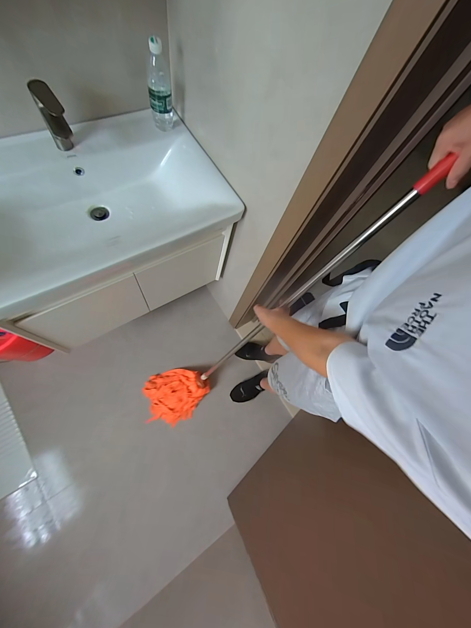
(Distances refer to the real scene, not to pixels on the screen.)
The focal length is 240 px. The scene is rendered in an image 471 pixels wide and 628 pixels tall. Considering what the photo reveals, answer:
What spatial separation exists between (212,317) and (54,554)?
139.7 centimetres

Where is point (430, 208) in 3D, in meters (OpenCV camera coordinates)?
(0.486, -0.262, 0.601)

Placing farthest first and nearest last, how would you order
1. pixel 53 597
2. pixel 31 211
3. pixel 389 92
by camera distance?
pixel 53 597
pixel 31 211
pixel 389 92

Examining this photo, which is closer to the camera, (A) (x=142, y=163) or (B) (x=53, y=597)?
(A) (x=142, y=163)

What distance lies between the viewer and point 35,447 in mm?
1202

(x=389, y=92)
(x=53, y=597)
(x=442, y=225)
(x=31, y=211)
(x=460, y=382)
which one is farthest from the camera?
(x=53, y=597)

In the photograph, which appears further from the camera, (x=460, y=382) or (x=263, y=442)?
(x=263, y=442)

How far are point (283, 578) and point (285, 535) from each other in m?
0.071

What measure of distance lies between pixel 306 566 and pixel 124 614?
112.0cm

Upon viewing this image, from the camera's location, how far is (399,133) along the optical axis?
0.464 meters

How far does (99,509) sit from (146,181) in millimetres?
1530

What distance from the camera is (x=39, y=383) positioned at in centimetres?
126.4

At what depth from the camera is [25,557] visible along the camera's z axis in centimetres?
114.6

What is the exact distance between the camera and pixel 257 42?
49.5cm

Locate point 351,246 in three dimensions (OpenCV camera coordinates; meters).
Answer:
(0.256, -0.150, 0.533)

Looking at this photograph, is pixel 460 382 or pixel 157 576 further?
pixel 157 576

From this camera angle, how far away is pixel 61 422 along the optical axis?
4.208 feet

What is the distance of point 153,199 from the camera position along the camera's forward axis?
87.2 centimetres

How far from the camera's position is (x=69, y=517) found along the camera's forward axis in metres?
1.154

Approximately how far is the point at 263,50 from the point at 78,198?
67.1 centimetres

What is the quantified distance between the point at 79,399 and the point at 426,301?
1596 millimetres

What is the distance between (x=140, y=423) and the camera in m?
1.309

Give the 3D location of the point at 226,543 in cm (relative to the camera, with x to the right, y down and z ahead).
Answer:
(-4.1, 105.5, 111.1)
